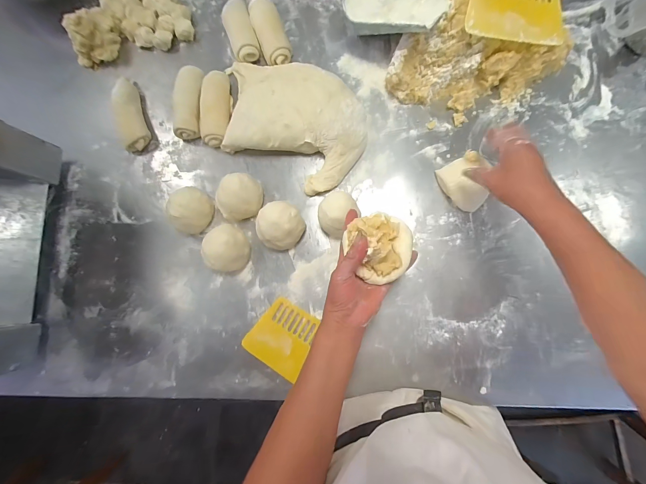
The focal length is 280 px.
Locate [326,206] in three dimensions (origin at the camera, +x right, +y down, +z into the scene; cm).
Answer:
(0.6, -6.1, 48.2)

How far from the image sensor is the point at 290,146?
0.52m

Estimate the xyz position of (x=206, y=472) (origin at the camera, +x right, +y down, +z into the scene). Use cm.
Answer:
(-57.0, 113.4, 136.4)

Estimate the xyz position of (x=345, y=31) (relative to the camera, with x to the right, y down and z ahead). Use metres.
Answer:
(0.047, -0.429, 0.566)

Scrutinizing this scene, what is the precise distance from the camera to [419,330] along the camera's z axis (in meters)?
0.48

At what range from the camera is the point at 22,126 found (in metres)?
0.53

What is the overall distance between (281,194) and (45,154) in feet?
1.50

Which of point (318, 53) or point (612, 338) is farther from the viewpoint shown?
point (318, 53)

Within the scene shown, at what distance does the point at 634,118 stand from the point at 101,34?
1024mm

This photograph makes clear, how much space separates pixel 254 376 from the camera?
500mm

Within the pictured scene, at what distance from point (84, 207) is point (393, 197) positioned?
2.092 feet

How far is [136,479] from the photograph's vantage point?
49.71 inches

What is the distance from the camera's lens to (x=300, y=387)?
352 mm

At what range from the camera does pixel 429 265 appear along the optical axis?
501mm

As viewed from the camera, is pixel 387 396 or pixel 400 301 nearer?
pixel 387 396

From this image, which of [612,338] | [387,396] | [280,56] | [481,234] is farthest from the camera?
[280,56]

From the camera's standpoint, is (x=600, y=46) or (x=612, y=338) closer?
(x=612, y=338)

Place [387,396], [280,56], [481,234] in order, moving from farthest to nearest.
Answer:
[280,56] → [481,234] → [387,396]

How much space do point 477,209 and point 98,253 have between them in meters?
0.75

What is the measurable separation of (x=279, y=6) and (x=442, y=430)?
0.79 m

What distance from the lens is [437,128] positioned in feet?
1.73

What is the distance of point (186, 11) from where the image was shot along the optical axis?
22.61 inches

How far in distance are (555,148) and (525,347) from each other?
354 millimetres
